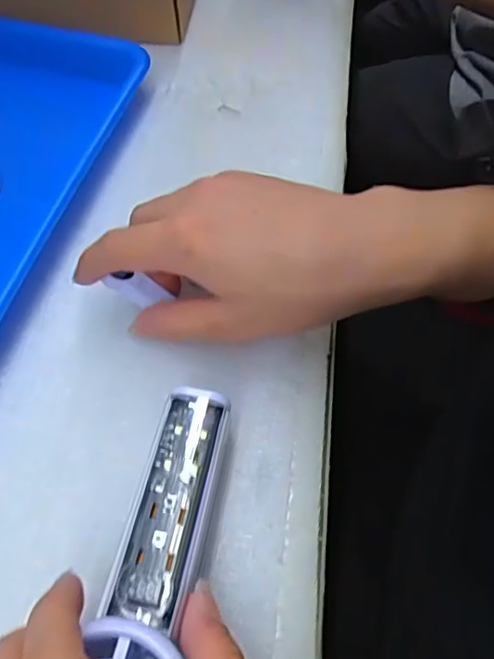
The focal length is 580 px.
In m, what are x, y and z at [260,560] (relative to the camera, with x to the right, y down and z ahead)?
(0.007, 0.103, 0.266)

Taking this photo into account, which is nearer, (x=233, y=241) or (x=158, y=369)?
(x=233, y=241)

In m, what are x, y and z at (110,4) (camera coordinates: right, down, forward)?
(-0.103, -0.248, 0.431)

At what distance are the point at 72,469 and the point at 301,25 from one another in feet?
1.28

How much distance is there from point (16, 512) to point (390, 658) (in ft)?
0.74

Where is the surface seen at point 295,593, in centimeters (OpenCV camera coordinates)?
(2.2, 11.6, 26.0)

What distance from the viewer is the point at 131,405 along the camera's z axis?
0.31 m

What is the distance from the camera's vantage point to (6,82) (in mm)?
430

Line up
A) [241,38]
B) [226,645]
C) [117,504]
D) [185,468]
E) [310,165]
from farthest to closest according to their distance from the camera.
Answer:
1. [241,38]
2. [310,165]
3. [117,504]
4. [185,468]
5. [226,645]

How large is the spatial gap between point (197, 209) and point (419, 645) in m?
0.28

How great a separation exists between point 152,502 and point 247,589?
6.0 cm

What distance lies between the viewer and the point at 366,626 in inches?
13.93

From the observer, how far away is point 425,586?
36.0cm

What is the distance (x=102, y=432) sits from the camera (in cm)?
30.0

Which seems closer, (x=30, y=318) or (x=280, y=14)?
(x=30, y=318)

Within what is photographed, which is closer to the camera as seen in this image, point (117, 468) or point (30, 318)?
point (117, 468)

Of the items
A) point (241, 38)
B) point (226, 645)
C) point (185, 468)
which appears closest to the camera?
point (226, 645)

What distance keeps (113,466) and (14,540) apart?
0.05 meters

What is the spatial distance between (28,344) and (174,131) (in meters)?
0.18

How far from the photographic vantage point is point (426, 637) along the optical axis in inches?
13.53

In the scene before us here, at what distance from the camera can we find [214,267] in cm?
25.9

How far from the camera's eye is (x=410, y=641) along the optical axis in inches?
13.54

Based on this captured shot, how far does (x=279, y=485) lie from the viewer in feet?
0.92
